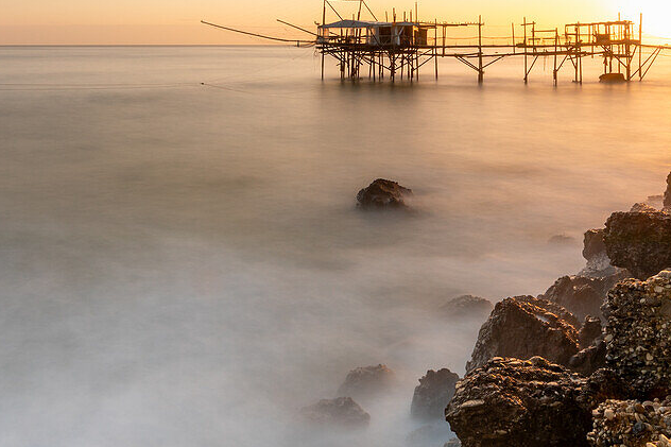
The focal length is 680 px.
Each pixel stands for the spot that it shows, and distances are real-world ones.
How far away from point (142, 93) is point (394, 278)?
39.0m

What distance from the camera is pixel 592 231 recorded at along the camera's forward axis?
860cm

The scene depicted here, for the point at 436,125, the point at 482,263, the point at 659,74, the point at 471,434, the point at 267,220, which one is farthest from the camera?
the point at 659,74

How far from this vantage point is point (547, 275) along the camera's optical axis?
32.1 feet

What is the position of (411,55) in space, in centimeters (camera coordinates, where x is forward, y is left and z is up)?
(5550, -635, 1402)

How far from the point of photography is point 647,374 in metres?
3.31

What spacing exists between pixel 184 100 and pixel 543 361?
3936 centimetres

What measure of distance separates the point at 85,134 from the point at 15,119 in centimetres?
683

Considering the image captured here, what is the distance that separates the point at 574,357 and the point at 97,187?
47.5 ft

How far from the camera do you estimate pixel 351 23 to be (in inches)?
1977

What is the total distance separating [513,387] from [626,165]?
1634cm

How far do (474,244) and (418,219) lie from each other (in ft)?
5.55

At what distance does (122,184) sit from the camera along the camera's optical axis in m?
17.2

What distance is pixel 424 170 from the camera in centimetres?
1831

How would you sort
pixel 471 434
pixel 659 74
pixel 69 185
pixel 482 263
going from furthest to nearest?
pixel 659 74 → pixel 69 185 → pixel 482 263 → pixel 471 434

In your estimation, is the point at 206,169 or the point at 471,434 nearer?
the point at 471,434

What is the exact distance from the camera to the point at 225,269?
10.8m

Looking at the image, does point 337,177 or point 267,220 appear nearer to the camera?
point 267,220

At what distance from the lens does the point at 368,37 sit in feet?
176

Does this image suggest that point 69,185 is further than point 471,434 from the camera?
Yes

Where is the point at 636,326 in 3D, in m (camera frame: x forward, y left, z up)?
(3.46, -1.56, -0.53)

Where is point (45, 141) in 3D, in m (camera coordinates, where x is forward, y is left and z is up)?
(24.25, 10.04, 2.88)

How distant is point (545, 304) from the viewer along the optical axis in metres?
5.89
